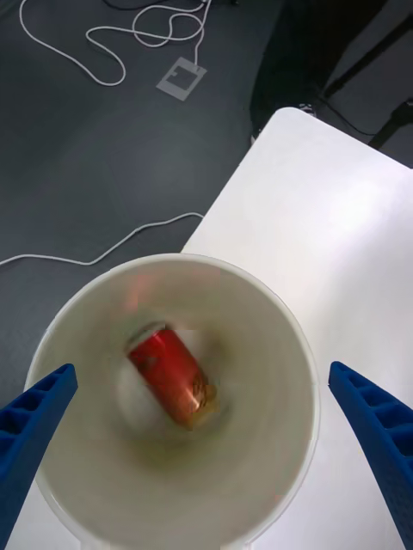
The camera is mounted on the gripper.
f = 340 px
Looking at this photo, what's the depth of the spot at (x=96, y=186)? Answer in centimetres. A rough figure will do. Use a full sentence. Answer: From where the picture was taken, the spot at (x=96, y=186) is about 141 centimetres away.
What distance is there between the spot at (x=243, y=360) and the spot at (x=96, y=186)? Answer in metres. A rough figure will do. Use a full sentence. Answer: As the crow flies, the spot at (x=243, y=360) to the spot at (x=96, y=186) is 1.24 metres.
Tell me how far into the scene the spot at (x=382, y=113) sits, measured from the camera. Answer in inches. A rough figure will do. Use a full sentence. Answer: The spot at (x=382, y=113) sits 65 inches from the camera.
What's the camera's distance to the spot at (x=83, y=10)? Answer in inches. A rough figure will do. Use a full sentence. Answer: The range from the camera to the spot at (x=83, y=10) is 69 inches.
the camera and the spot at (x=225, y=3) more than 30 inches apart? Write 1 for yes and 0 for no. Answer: 1
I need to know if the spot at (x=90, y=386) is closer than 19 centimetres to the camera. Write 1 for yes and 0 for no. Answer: 0
